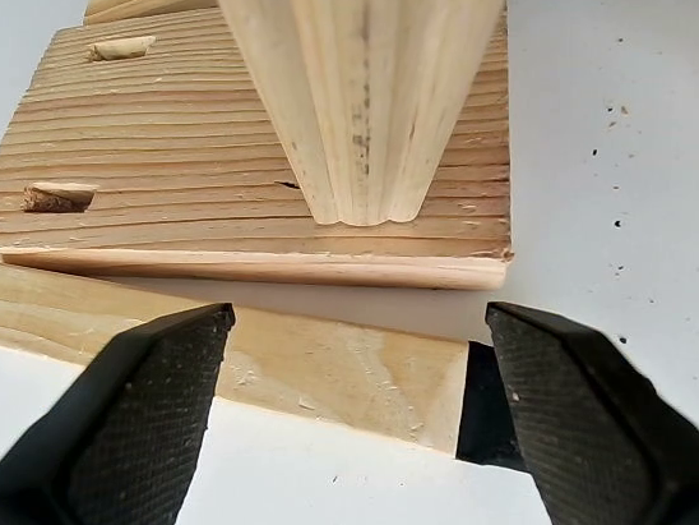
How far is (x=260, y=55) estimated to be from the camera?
0.065m

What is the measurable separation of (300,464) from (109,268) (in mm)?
113

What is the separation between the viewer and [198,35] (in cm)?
18.4

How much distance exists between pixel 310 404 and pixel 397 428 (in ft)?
0.092

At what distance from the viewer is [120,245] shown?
145 millimetres

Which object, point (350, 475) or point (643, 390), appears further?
point (350, 475)

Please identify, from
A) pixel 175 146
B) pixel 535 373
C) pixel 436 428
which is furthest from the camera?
pixel 175 146

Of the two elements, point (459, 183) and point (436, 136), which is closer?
point (436, 136)

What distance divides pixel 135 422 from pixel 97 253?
4.52 inches

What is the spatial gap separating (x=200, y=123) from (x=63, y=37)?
0.381 feet

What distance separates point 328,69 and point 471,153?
76mm

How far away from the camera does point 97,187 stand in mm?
158

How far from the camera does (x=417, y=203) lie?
113mm

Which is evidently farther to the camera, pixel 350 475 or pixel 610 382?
pixel 350 475

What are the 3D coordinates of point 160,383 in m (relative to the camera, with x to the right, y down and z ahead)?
(-0.033, 0.021, 0.067)

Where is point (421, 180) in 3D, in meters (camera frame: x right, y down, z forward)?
(0.018, -0.021, 0.100)

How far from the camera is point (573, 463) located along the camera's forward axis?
0.063 m

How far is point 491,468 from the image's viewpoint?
117mm

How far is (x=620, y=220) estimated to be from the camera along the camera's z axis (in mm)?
143

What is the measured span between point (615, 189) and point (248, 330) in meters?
0.145

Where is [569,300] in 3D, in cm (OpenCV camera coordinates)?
(7.6, 1.3, 13.4)

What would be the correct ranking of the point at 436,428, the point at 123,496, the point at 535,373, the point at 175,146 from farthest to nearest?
the point at 175,146, the point at 436,428, the point at 535,373, the point at 123,496

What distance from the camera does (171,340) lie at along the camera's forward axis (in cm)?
7.2
